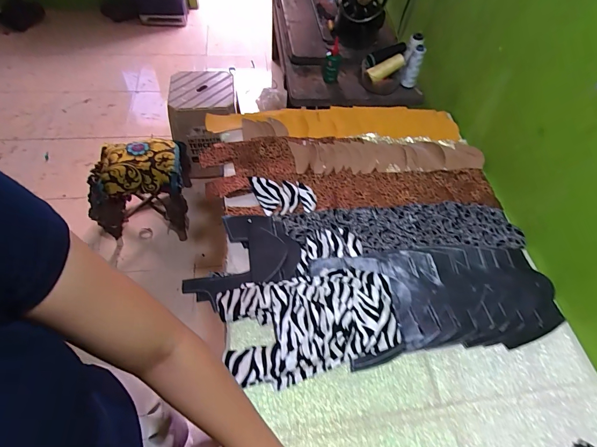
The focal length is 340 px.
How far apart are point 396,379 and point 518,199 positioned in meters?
0.477

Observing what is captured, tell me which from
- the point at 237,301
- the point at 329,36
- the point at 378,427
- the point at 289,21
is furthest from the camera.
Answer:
the point at 289,21

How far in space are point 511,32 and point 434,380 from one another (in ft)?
2.350

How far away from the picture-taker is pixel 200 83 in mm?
1549

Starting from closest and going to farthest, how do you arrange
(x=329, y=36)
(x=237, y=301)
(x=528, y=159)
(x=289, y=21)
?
(x=237, y=301) < (x=528, y=159) < (x=329, y=36) < (x=289, y=21)

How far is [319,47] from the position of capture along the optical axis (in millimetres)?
1062

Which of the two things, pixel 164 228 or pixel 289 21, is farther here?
pixel 164 228

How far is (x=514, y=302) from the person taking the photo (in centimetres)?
61.7

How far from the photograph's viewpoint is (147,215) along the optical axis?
1.554 m

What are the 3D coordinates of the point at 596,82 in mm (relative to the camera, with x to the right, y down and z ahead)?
(477, -226, 550)

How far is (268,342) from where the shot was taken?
0.563 metres

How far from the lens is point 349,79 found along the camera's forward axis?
1036mm

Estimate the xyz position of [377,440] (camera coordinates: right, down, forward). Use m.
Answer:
(0.115, 0.316, 0.499)

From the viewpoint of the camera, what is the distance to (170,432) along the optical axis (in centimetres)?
57.2

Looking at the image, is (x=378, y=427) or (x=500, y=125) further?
(x=500, y=125)

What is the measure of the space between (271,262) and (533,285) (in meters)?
0.493

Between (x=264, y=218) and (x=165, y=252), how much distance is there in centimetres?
99.6

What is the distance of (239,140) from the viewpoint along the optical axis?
32.85 inches

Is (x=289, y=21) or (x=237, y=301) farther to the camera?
(x=289, y=21)

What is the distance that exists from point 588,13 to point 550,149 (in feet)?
0.732

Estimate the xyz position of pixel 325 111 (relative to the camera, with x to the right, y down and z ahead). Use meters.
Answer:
(0.072, -0.297, 0.910)

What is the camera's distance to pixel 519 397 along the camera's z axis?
550 mm

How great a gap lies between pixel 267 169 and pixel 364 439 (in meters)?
0.553
